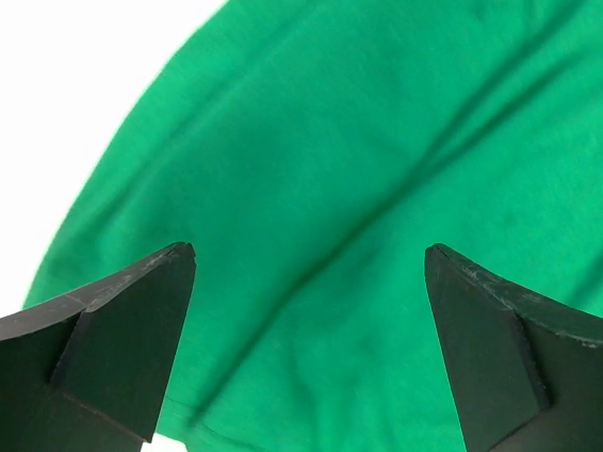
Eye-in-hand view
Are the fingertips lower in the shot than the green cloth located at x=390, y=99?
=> yes
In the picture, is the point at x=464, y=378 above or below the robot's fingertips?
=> below
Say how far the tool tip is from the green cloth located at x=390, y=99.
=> 2.9 inches
